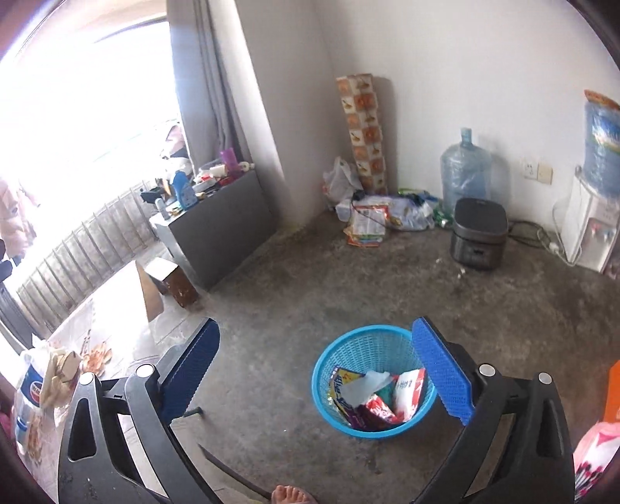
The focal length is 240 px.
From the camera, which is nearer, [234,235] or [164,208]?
[164,208]

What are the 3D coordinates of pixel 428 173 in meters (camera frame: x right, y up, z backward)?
(0.645, 0.484, -1.224)

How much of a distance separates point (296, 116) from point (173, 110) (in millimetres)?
1566

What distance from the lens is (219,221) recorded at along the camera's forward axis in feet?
3.48

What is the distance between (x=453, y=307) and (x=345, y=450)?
56.5 centimetres

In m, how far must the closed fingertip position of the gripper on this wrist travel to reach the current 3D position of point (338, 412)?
0.37

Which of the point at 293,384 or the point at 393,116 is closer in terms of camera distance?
the point at 293,384

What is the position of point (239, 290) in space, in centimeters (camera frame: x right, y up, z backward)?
(-36.2, -15.9, -102.8)

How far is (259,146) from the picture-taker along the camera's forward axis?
118.2cm

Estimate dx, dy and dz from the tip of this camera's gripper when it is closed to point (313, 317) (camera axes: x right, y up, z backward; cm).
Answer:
(-2.0, -18.4, -69.1)

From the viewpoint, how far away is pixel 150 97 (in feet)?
4.72

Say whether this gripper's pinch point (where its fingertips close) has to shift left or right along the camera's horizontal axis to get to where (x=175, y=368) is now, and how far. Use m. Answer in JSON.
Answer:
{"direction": "left", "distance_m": 0.054}

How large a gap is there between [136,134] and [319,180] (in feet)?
5.91

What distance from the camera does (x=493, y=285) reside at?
71.0cm

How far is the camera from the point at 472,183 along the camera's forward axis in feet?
2.87

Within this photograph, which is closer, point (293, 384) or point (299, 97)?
point (293, 384)

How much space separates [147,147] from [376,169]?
2.01 metres

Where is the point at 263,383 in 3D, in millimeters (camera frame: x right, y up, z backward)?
(-172, -396, -640)

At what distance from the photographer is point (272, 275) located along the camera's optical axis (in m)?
1.06

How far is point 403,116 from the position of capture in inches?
43.53

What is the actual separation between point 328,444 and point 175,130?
5.964ft

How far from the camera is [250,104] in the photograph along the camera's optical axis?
101.5 cm

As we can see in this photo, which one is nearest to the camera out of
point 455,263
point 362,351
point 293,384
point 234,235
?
point 362,351

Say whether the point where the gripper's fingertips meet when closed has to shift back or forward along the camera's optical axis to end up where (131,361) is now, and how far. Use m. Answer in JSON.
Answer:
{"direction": "forward", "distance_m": 0.096}

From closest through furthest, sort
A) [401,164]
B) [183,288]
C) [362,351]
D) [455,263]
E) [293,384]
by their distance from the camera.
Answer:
[362,351], [293,384], [455,263], [183,288], [401,164]

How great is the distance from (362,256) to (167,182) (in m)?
1.33

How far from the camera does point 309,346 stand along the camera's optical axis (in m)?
0.72
